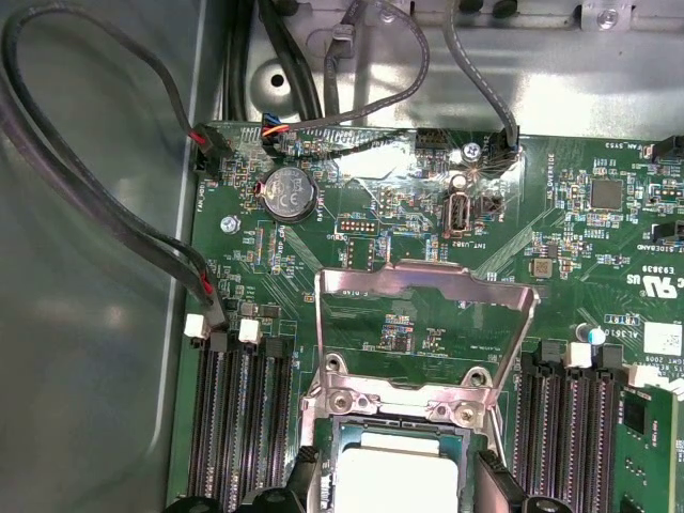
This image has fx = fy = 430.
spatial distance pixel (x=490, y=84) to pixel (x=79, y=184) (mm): 162
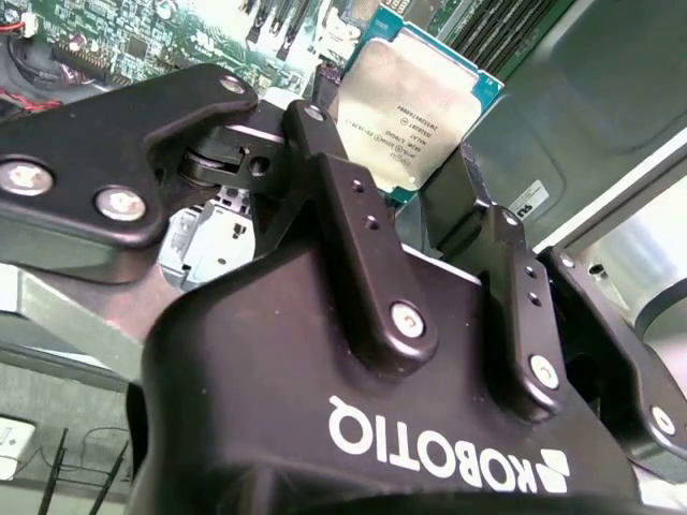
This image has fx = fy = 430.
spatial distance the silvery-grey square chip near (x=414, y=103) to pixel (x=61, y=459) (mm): 4068
